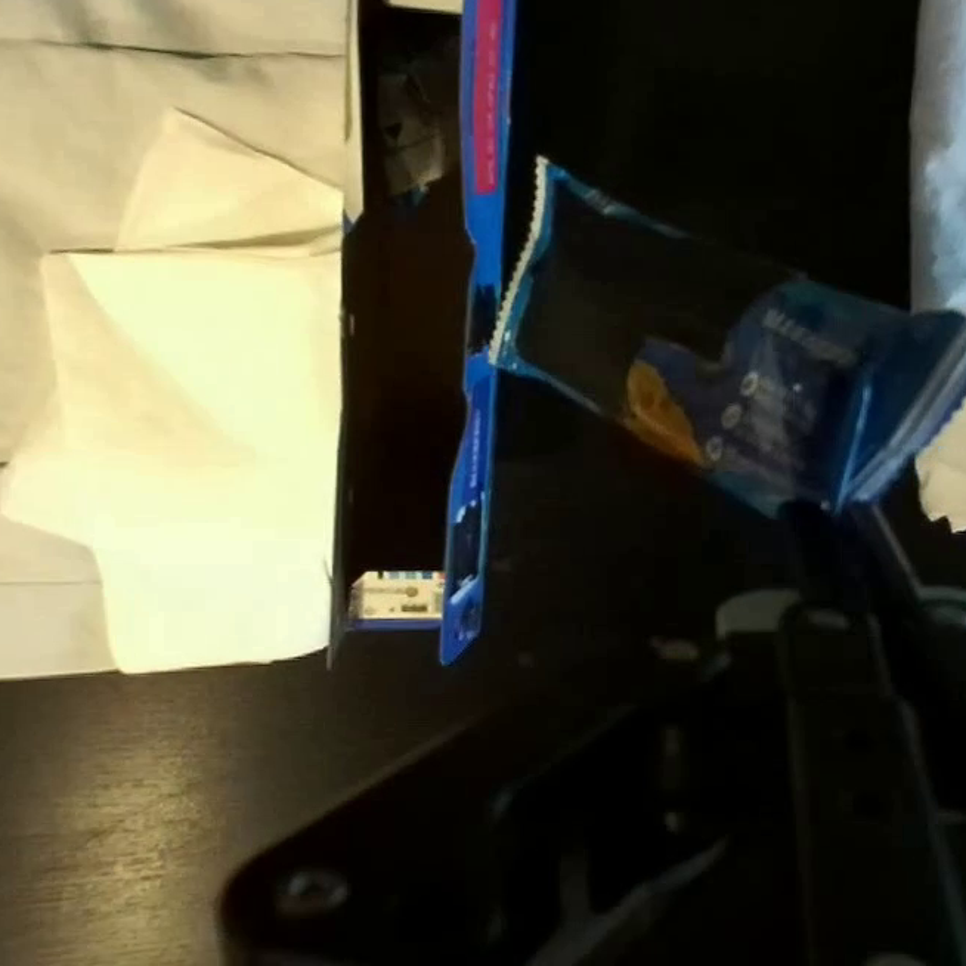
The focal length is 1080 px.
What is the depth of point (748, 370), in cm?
16.5
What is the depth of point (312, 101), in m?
0.387
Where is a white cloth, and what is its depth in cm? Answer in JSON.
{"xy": [175, 461], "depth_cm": 40.6}
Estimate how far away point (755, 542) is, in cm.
51.2
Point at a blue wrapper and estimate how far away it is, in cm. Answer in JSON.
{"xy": [790, 384], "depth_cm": 16.1}
